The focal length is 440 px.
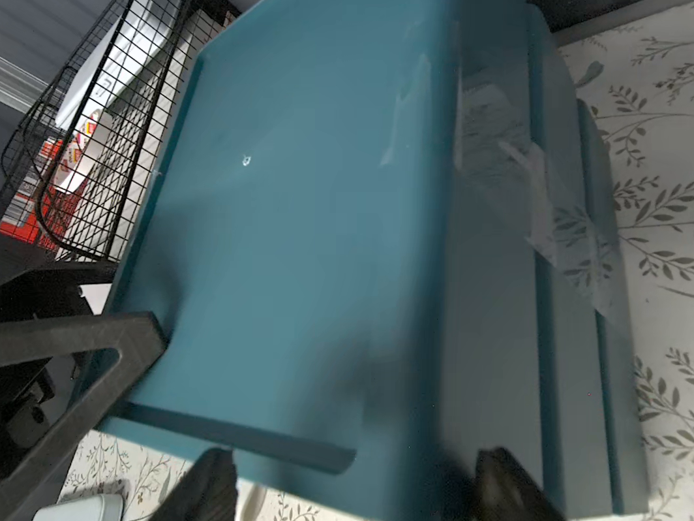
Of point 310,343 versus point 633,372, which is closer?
point 310,343

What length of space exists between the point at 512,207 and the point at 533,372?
0.155ft

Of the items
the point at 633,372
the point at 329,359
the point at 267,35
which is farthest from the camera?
the point at 633,372

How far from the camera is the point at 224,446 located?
4.98 inches

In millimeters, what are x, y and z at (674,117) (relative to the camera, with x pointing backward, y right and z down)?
(-282, 222, -90)

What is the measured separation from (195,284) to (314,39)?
11.0 cm

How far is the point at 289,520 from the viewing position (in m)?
0.394

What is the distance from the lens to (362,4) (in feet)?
0.547

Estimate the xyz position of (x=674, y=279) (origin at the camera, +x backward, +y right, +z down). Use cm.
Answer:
(-25.5, 19.5, 1.0)

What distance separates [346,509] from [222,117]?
18.3 centimetres

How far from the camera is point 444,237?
10.6cm

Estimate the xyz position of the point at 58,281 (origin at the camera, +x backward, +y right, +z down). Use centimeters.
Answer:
(-23.4, -14.9, 0.9)

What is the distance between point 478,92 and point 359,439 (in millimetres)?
98

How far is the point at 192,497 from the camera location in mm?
79

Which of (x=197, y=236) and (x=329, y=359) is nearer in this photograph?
(x=329, y=359)

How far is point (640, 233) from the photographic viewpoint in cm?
27.5

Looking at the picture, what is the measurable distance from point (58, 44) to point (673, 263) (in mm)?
704

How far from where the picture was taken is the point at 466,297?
0.108 metres

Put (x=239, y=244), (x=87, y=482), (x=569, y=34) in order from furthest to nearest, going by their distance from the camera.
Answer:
1. (x=87, y=482)
2. (x=569, y=34)
3. (x=239, y=244)

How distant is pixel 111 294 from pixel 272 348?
0.428ft

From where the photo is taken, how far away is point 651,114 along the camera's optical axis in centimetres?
29.3

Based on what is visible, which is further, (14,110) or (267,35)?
(14,110)

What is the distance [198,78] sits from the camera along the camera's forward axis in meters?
0.261
